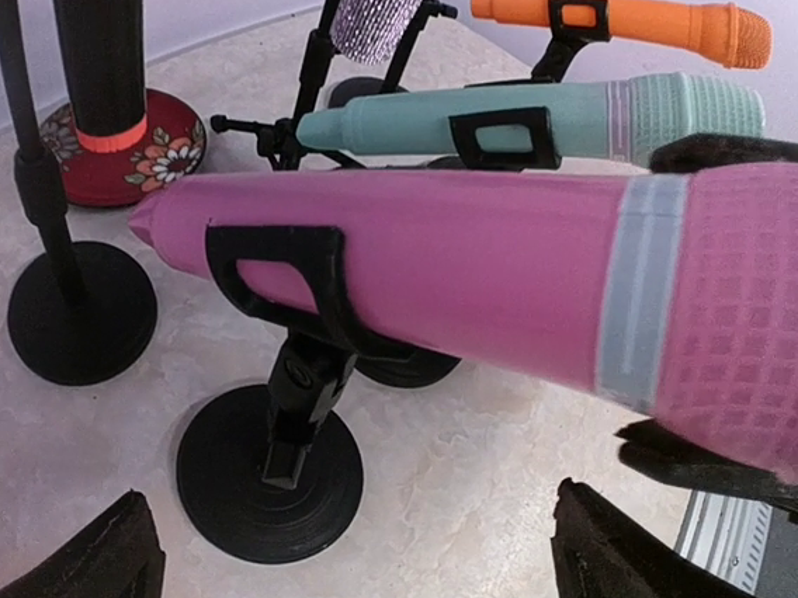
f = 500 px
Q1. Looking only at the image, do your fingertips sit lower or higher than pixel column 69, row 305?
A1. lower

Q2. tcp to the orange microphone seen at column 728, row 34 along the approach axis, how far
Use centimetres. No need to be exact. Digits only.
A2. 22

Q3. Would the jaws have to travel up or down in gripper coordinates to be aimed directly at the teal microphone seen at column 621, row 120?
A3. up

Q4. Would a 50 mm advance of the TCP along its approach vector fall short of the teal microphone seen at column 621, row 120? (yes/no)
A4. yes

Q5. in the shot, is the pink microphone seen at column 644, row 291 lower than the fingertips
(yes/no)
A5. no

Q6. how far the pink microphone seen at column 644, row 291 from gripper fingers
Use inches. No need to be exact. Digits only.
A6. 3

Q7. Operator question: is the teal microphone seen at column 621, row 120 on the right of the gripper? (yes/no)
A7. yes

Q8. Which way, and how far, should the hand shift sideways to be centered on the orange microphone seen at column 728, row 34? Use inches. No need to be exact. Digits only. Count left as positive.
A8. -10

